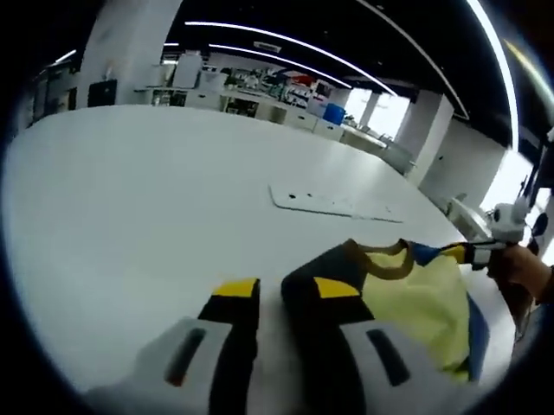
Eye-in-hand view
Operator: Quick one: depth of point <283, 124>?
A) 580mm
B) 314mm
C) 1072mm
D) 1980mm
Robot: D
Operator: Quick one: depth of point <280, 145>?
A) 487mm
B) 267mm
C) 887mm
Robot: A
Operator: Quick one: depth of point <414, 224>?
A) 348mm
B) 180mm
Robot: A
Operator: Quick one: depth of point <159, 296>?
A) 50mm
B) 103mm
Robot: B
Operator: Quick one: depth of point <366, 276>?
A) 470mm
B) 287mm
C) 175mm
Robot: C
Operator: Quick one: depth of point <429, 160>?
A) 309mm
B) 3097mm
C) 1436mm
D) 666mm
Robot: B
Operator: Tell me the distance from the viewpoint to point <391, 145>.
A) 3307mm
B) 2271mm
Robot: B
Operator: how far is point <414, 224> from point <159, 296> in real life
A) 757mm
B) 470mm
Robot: B
